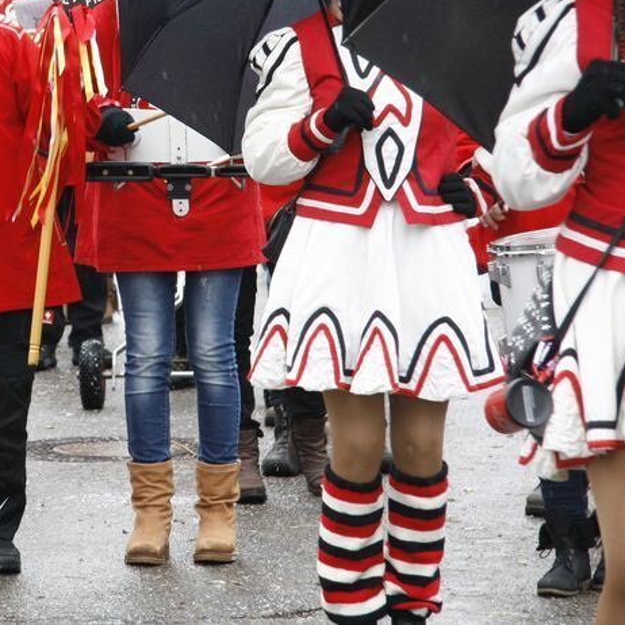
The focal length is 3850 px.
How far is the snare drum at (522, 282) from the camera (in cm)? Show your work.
Edges: (509, 235), (509, 336)
Actual span ~ 30.8 cm
Span in the image = 336 - 235 = 101 px
Depth = focal length * actual span / span in the image = 3850 * 30.8 / 101 = 1174.1 cm
